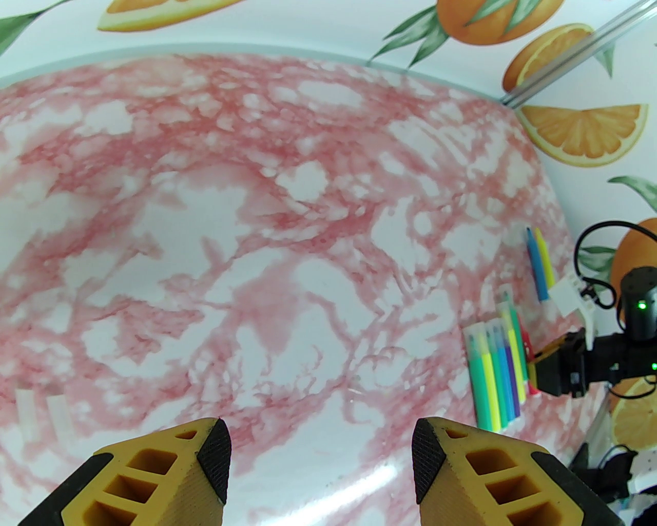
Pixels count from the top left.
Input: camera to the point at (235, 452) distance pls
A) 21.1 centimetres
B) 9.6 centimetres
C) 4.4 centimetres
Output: A) 21.1 centimetres
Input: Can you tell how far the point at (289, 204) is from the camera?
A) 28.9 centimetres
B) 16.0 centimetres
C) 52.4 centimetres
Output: A) 28.9 centimetres
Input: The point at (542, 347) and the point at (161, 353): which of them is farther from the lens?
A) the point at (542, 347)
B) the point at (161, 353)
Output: A) the point at (542, 347)
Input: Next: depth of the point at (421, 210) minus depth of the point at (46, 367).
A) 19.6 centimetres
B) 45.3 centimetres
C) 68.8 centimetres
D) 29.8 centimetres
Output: A) 19.6 centimetres
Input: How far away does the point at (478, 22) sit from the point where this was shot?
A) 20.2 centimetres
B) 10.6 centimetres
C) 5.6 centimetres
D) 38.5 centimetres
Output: D) 38.5 centimetres
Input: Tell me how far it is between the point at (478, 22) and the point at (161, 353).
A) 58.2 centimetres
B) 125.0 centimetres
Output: A) 58.2 centimetres
